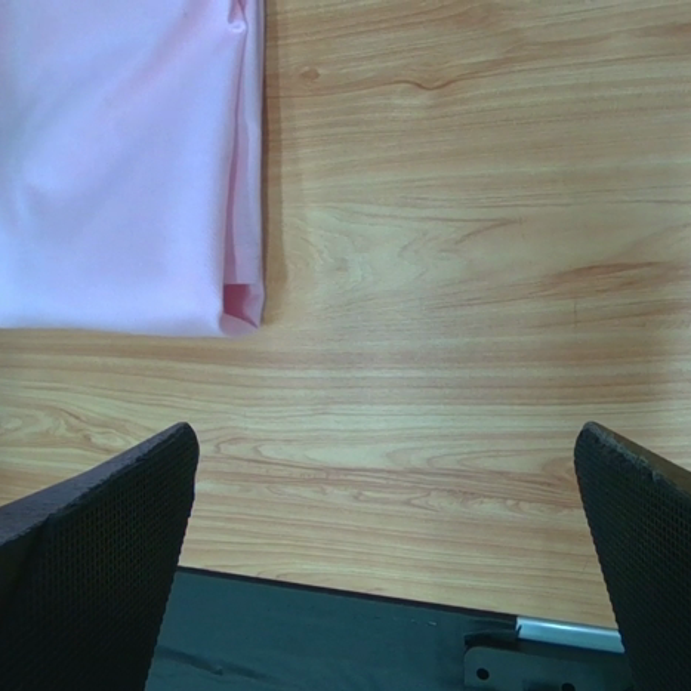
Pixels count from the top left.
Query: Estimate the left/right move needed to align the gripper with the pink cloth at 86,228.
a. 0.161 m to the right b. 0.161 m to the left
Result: b
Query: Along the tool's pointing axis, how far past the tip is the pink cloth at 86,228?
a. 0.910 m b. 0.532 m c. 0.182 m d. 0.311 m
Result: c
